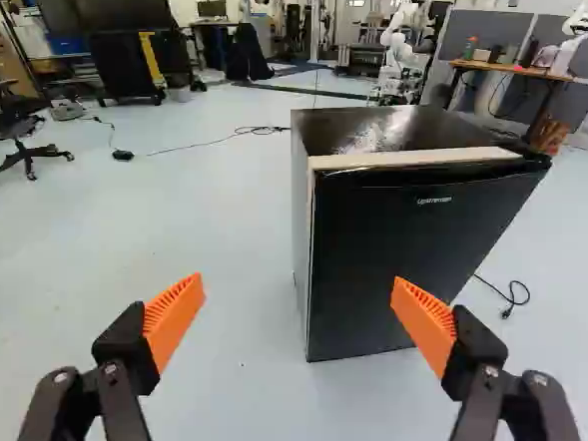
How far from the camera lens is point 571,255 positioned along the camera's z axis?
4.226 feet

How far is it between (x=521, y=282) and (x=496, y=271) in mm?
114

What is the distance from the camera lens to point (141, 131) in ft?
9.247

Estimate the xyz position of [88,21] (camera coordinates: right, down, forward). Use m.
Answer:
(-2.261, -2.191, 2.645)

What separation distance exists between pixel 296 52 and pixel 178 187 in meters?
7.015

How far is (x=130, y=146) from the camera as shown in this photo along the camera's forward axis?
247.1cm

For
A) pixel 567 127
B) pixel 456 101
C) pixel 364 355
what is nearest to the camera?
pixel 364 355

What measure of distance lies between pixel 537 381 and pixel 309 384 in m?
0.862

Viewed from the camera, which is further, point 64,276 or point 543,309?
point 64,276

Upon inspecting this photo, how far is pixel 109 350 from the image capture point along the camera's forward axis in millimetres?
106

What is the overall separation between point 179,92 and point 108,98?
1118 millimetres

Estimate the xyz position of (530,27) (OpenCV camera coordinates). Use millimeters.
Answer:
(2261, -1851, 2161)

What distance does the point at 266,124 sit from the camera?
9.825 feet

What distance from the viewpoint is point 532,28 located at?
215.7 centimetres

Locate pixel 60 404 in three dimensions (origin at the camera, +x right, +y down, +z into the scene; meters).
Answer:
(-0.089, 0.070, 0.087)

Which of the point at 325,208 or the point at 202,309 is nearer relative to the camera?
the point at 325,208

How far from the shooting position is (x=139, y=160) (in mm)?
2213

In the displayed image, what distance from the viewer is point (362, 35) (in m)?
6.828

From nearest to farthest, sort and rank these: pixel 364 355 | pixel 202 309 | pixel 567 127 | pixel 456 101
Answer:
pixel 364 355, pixel 202 309, pixel 567 127, pixel 456 101

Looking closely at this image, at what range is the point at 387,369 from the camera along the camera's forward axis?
0.832m

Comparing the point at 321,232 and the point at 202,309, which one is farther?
the point at 202,309

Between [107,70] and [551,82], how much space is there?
5.137m

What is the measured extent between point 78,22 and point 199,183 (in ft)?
8.636
